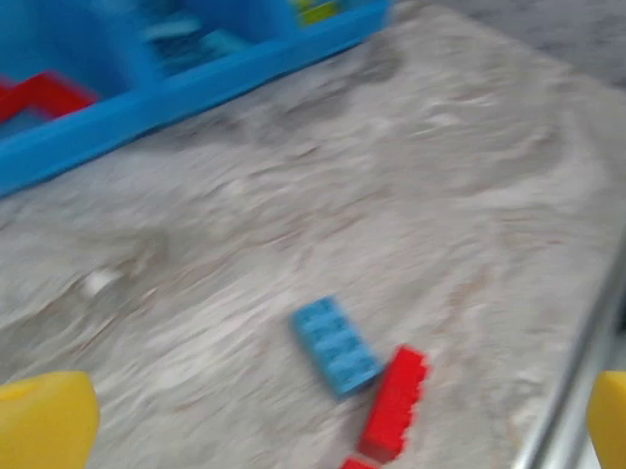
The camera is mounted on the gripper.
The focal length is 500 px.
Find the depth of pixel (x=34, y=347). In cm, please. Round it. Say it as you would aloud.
Thirty-two centimetres

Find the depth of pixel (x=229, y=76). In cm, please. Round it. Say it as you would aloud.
Forty-five centimetres

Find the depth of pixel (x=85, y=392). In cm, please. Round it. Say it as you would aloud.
Nine centimetres

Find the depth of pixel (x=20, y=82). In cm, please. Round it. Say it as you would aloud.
Forty-four centimetres

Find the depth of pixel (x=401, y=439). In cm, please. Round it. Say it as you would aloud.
Twenty-eight centimetres

